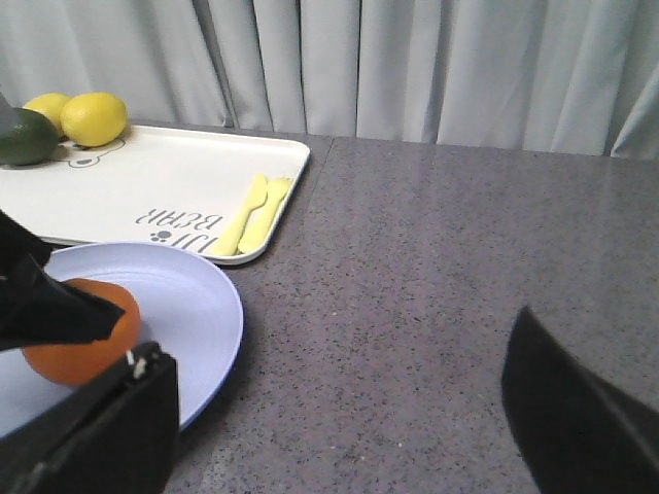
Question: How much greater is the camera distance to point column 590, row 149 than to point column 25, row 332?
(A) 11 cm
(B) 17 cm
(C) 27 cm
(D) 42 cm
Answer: (D) 42 cm

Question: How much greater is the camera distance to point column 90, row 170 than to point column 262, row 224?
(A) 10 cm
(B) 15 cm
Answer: (A) 10 cm

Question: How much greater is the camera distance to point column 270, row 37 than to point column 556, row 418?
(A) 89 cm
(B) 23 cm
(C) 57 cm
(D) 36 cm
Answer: (C) 57 cm

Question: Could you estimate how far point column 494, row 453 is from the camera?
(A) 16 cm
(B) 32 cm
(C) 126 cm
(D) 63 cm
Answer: (B) 32 cm

